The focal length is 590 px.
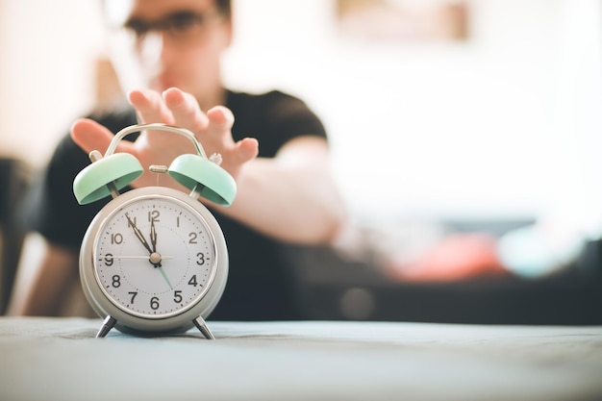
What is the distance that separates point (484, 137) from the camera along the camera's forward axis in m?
2.84

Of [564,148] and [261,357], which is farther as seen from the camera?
[564,148]

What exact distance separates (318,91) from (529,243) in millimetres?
1176

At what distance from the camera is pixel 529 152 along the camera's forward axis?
285cm

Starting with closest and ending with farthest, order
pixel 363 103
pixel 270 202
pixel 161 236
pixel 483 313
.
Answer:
pixel 161 236, pixel 270 202, pixel 483 313, pixel 363 103

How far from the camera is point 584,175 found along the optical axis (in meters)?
2.77

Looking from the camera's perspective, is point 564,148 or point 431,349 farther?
point 564,148

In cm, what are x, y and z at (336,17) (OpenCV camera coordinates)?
(17, -89, 287)

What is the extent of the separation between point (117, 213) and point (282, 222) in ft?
2.64

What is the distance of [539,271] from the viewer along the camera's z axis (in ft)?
7.86

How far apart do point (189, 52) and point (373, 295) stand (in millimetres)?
1353

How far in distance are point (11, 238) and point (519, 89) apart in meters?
2.35

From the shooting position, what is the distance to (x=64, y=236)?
56.6 inches

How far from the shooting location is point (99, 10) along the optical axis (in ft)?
8.64

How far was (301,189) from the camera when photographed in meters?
1.37

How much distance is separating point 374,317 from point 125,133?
1902 millimetres

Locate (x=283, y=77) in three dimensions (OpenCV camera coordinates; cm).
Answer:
(-8, -58, 279)

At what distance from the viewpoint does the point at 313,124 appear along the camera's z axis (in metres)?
1.47

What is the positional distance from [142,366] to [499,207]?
8.61 ft

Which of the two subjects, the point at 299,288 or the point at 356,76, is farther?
the point at 356,76

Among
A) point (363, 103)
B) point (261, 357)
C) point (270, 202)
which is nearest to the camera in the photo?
point (261, 357)

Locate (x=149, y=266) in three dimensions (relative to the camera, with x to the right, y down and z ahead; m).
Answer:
(-0.16, 0.07, 0.62)

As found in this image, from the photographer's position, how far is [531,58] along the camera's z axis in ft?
9.53
